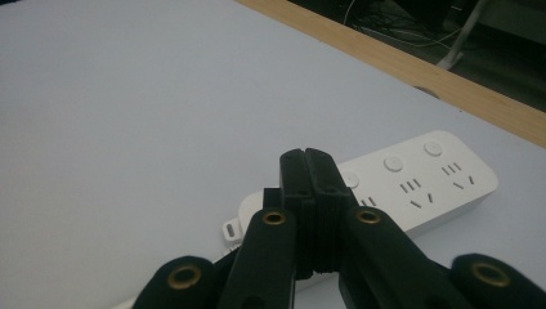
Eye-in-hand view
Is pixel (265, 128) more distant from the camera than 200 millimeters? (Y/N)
Y.

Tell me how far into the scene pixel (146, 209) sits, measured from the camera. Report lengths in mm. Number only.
228

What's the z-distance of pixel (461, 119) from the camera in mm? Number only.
303

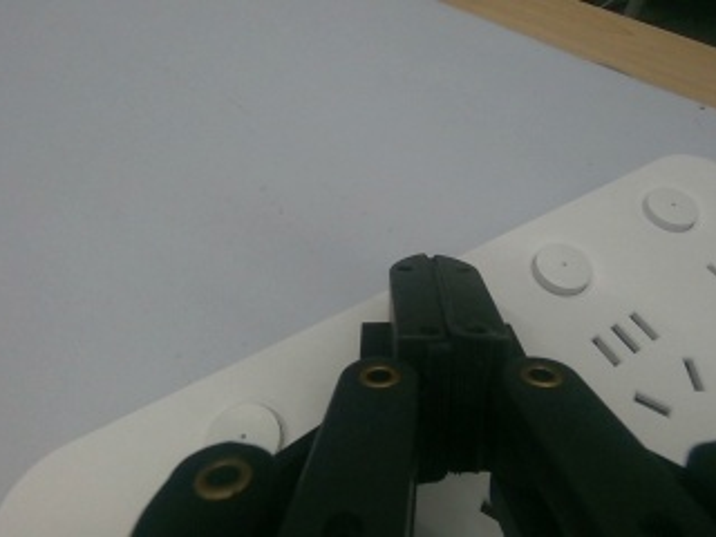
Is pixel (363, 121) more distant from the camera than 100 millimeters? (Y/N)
Y.

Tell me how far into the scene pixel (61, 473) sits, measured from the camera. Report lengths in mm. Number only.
91

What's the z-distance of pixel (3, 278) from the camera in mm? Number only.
153

